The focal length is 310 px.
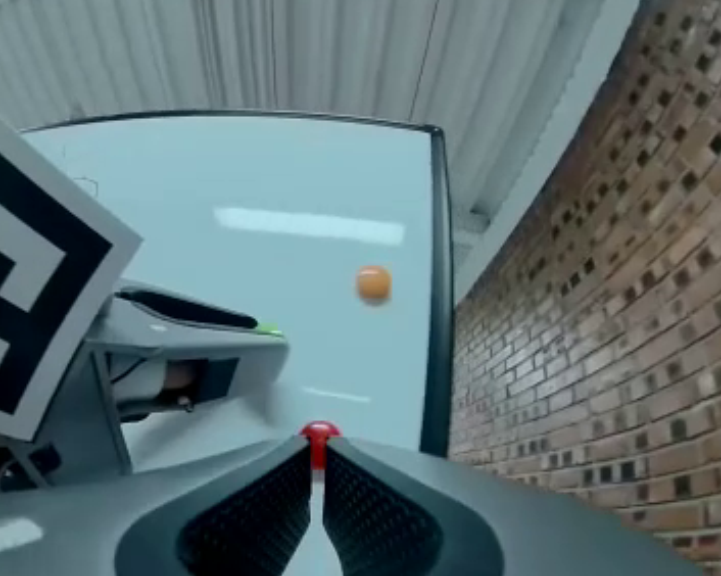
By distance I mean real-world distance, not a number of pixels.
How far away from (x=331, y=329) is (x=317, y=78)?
1.592m

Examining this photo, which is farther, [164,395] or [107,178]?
[107,178]

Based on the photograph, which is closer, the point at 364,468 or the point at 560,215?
the point at 364,468

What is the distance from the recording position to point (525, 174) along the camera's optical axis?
54.48 inches

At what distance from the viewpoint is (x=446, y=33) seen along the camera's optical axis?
1132 millimetres

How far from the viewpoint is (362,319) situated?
0.236 meters

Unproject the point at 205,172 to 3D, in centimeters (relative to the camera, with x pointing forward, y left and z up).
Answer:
(32.6, 18.2, 13.9)

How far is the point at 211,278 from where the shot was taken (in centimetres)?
24.4

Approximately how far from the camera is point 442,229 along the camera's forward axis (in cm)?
29.5

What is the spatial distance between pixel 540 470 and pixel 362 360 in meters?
1.017

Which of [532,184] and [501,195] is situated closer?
[532,184]

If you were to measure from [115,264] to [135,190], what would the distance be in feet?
1.104

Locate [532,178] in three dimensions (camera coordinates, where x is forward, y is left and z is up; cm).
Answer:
(131.5, -80.0, 50.0)

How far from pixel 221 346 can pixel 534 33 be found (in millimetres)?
1688

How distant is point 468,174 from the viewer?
1724 mm

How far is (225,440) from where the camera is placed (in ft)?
0.578

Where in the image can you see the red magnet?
(321, 436)

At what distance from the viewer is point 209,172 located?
12.87 inches
